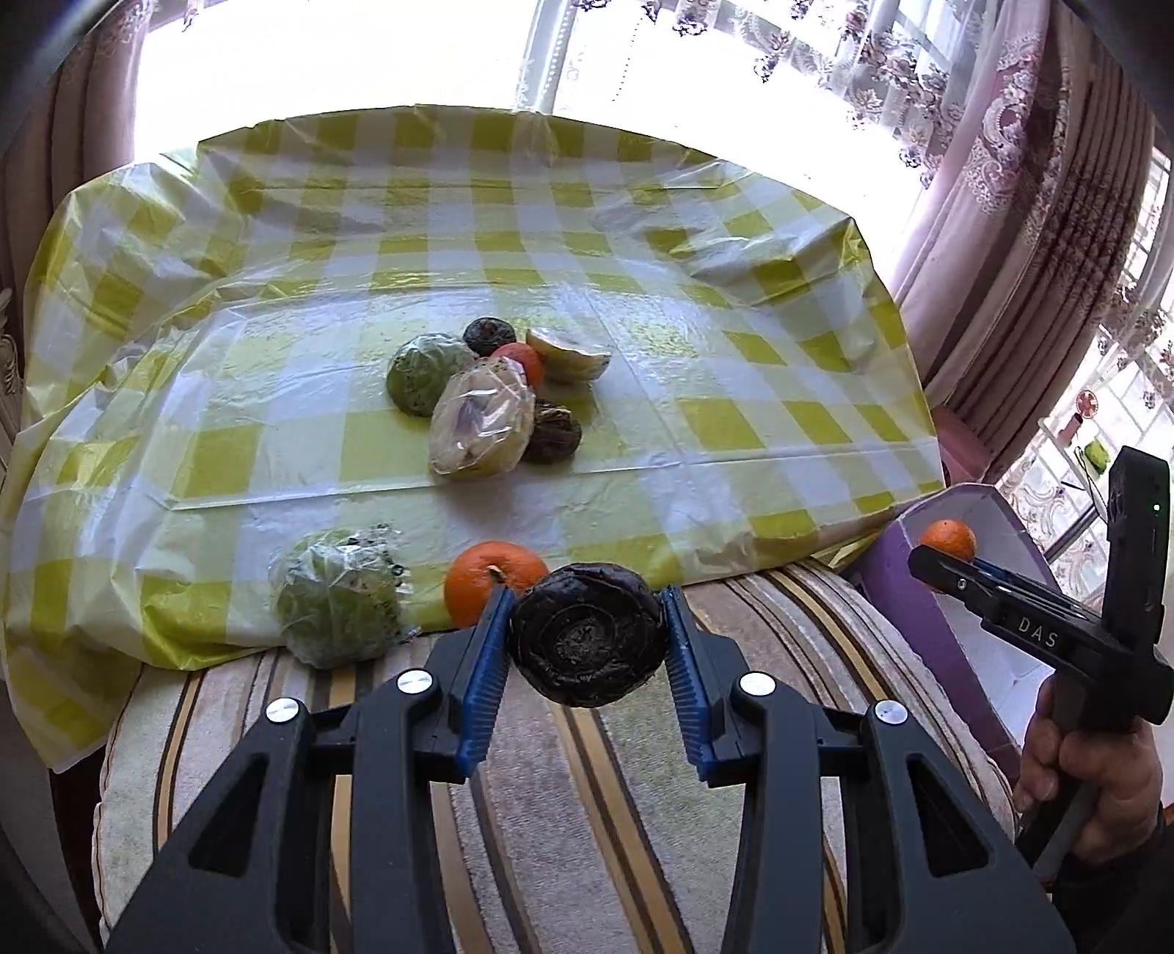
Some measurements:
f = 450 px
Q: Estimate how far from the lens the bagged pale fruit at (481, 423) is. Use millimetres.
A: 213 mm.
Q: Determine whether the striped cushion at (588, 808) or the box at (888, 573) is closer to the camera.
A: The striped cushion.
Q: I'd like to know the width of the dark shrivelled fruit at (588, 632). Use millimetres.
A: 37 mm.
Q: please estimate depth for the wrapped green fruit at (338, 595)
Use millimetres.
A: 145 mm.
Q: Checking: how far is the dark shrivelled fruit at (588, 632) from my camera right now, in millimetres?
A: 103 mm.
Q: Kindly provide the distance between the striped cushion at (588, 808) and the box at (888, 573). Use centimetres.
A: 28.7 cm.
